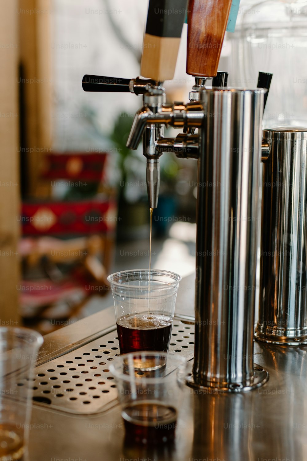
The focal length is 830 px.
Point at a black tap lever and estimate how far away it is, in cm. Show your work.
Pixel: (116, 84)
Edges: (82, 82), (153, 85)
Span in pixels = √((153 - 82)² + (85 - 82)²) = 71 px
Actual span ≈ 8.8 cm
Distance from the camera = focal length × actual span / span in pixels = 830 × 8.8 / 71 = 102.9 cm
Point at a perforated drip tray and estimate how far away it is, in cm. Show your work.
Pixel: (92, 373)
Edges: (33, 398), (193, 330)
Span in pixels = √((193 - 33)² + (398 - 330)²) = 174 px
Actual span ≈ 21.3 cm
Distance from the camera = focal length × actual span / span in pixels = 830 × 21.3 / 174 = 101.6 cm
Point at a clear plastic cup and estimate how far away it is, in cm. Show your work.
Pixel: (144, 308)
Edges: (142, 350), (145, 269)
Span in pixels = √((145 - 142)² + (350 - 269)²) = 81 px
Actual span ≈ 9.9 cm
Distance from the camera = focal length × actual span / span in pixels = 830 × 9.9 / 81 = 101.4 cm
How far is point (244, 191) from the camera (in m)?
0.958
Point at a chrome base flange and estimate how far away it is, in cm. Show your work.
Pixel: (231, 386)
Edges: (187, 385), (268, 378)
Span in pixels = √((268 - 187)² + (385 - 378)²) = 81 px
Actual span ≈ 9.6 cm
Distance from the camera = focal length × actual span / span in pixels = 830 × 9.6 / 81 = 98.4 cm
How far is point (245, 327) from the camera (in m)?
0.982
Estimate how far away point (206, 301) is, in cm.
97.8
